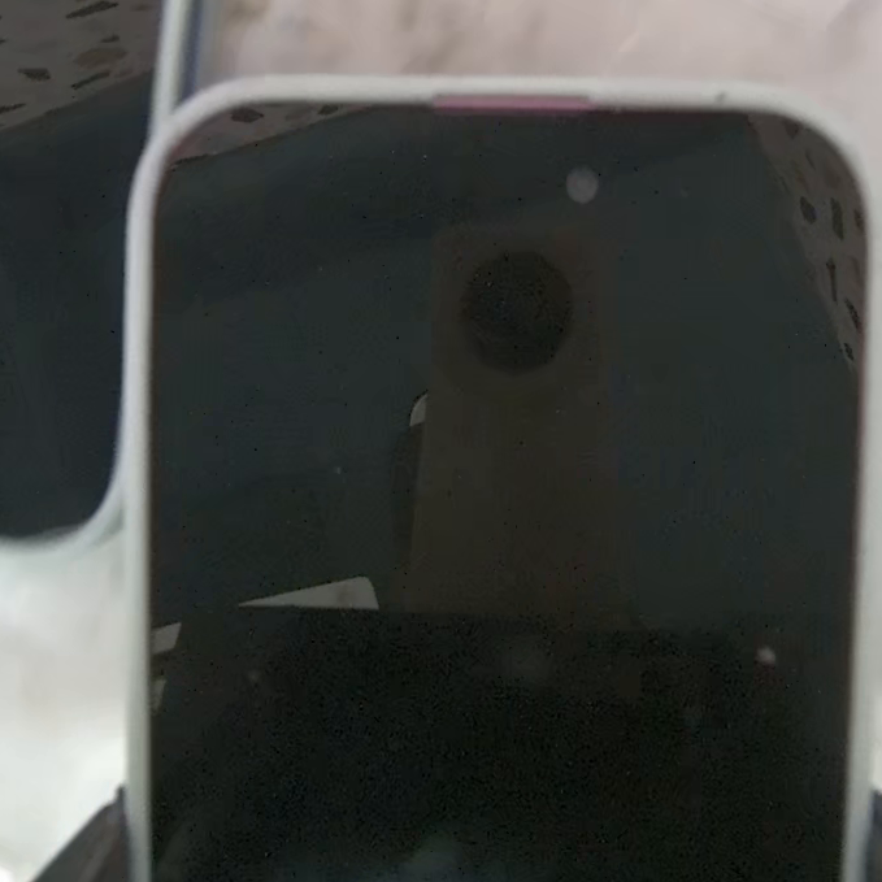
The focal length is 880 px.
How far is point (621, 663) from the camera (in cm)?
8.5
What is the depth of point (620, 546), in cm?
8.5
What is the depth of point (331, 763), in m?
0.085
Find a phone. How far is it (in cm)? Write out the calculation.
Position in the image: (587, 783)
Edge pixels: (144, 604), (856, 608)
Size in the image = √((856 - 144)² + (608 - 604)²) = 712 px
True size ≈ 6.9 cm
Depth = focal length · true size / size in the image = 880 · 6.9 / 712 = 8.5 cm
